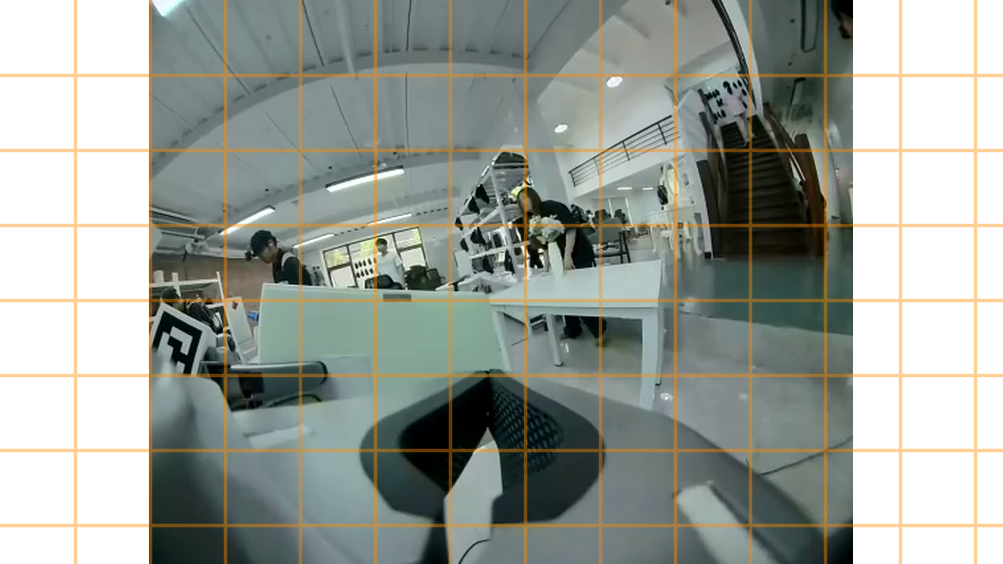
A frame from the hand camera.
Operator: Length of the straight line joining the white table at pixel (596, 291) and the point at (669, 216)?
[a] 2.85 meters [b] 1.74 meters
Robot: a
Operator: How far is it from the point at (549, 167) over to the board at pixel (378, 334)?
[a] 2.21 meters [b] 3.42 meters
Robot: a
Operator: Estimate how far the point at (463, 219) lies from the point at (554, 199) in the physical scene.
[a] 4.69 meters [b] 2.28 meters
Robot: b
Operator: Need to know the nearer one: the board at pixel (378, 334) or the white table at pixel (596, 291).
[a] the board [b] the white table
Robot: a
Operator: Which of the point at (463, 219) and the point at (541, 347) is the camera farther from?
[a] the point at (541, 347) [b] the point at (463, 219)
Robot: b
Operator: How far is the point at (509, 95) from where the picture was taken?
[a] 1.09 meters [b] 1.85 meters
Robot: b
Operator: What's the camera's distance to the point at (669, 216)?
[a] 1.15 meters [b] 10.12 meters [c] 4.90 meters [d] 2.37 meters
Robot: d
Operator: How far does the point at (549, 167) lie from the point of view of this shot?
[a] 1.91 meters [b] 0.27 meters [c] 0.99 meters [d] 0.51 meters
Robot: a
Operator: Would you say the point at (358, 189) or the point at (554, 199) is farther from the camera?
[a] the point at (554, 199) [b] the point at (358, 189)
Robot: b
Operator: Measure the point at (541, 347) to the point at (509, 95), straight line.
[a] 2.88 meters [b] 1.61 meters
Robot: a
